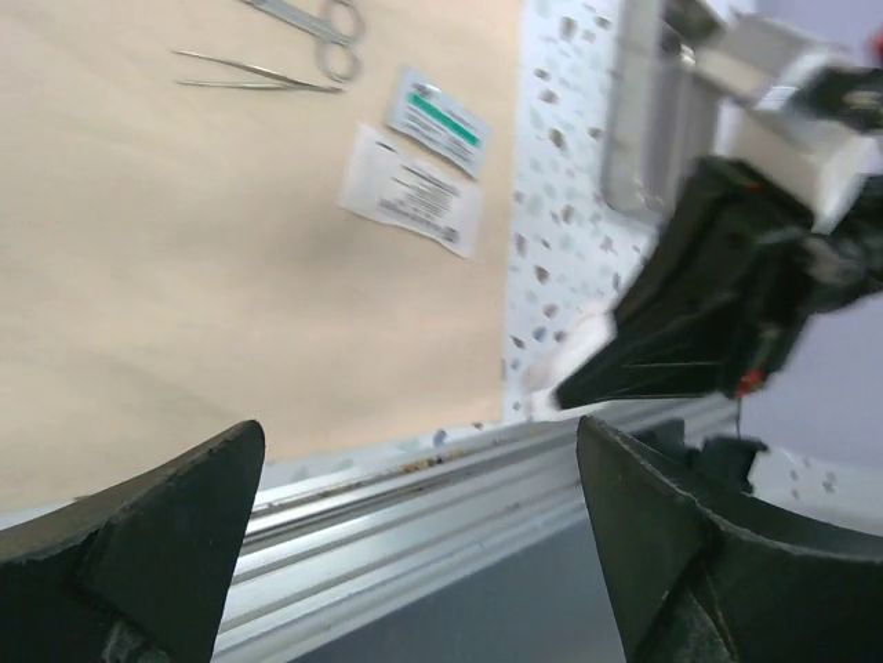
**Question:** Is the tan cloth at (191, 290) leftward or rightward of the gripper?
**Answer:** Left

**Question:** Estimate the left/right move needed to align the gripper with the tweezers. Use cm.
**Answer:** Left: 9.2 cm

**Question:** From this vantage point, how far off is the tweezers? Use cm.
**Answer:** Roughly 32.8 cm

